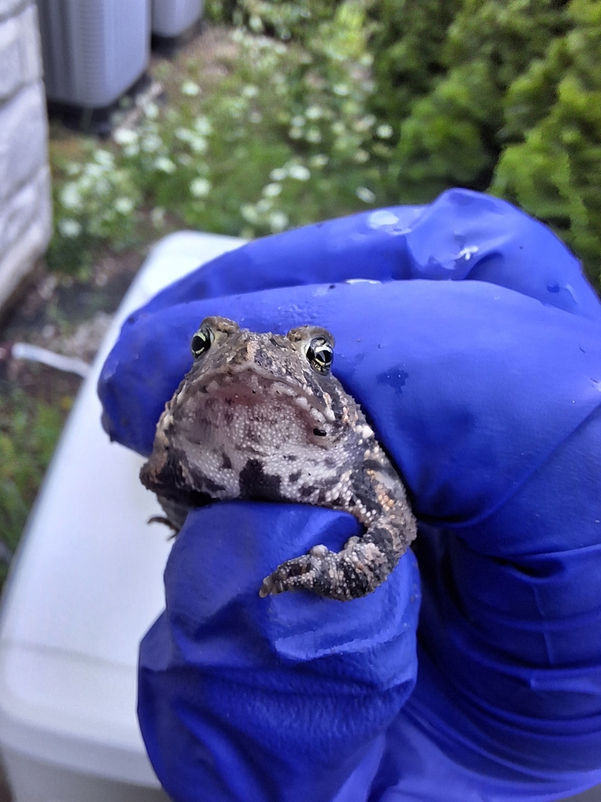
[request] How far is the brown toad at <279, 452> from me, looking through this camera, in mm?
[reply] 149 mm
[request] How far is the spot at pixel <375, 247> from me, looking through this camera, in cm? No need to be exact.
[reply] 18 cm
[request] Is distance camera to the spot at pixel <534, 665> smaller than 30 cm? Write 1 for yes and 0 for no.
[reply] 1
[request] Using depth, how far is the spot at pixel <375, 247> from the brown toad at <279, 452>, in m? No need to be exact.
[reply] 0.06 m
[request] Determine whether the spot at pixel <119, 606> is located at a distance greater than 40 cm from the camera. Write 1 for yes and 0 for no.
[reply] 0
